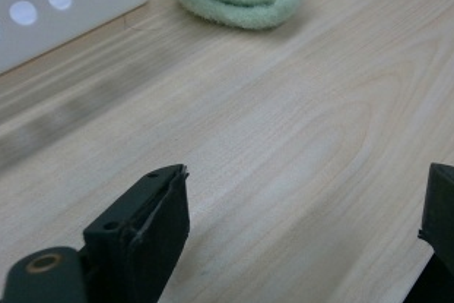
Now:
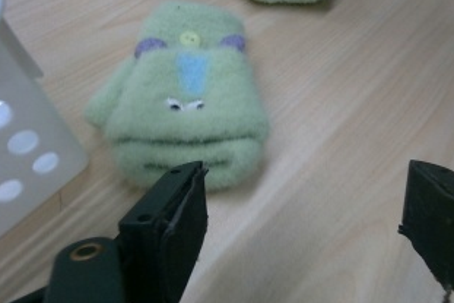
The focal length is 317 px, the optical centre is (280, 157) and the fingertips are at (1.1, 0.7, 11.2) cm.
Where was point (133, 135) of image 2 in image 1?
out of view
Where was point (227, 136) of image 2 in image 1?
out of view
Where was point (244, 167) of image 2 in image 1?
[286, 6]
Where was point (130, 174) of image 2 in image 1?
out of view
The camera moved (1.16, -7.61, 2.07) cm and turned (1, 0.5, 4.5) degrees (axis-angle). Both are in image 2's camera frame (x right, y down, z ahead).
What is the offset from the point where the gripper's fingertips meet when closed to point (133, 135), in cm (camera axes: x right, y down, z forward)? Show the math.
Match in image 1: out of view, so can't triangulate
Estimated depth ≈ 13.1 cm
Right of the camera = (x − centre x) × depth ÷ focal length = (133 − 280) × 13.1 ÷ 317 = -6.1 cm
Down from the camera = (y − centre y) × depth ÷ focal length = (135 − 157) × 13.1 ÷ 317 = -0.9 cm
From the fingertips = (right, down, depth) − fingertips = (-6.1, -0.9, 13.1) − (1.1, 0.7, 11.2) = (-7.2, -1.6, 1.9) cm
Would the fingertips close on that exact spot? no
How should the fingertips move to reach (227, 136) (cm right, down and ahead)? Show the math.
Match in image 1: out of view, so can't triangulate
Estimated depth ≈ 13.7 cm
Right of the camera = (x − centre x) × depth ÷ focal length = (227 − 280) × 13.7 ÷ 317 = -2.3 cm
Down from the camera = (y − centre y) × depth ÷ focal length = (136 − 157) × 13.7 ÷ 317 = -0.9 cm
From the fingertips = (right, down, depth) − fingertips = (-2.3, -0.9, 13.7) − (1.1, 0.7, 11.2) = (-3.4, -1.6, 2.5) cm
Would the fingertips close on that exact spot? no
